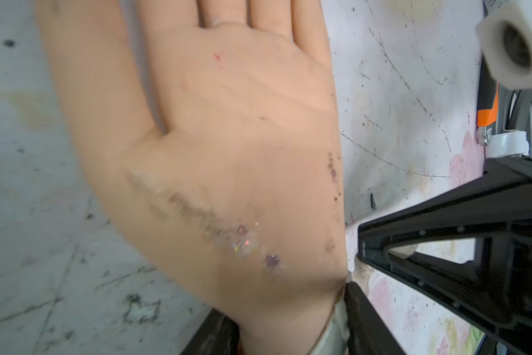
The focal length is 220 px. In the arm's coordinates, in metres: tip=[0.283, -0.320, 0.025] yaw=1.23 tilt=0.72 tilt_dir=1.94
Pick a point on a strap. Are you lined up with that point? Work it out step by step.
Strap: at (336, 335)
Going straight down, the gripper lands at: (292, 296)
Error right in the image ≈ 0.003 m
Error up in the image ≈ -0.003 m
Image right, in the arm's axes = (cos(yaw), sin(yaw)) = (cos(1.23), sin(1.23)) = (0.334, 0.942)
Image up, in the arm's axes = (-sin(yaw), cos(yaw)) = (-0.942, 0.334)
Move = error right × image right + error up × image up = 0.003 × (0.334, 0.942) + (-0.003) × (-0.942, 0.334) = (0.004, 0.002) m
Target = tip + move = (0.283, -0.320) + (0.004, 0.002) = (0.287, -0.318) m
Length of the move = √(0.004² + 0.002²) = 0.004 m
Lined up (within 0.02 m)? 0.004 < 0.02, so yes
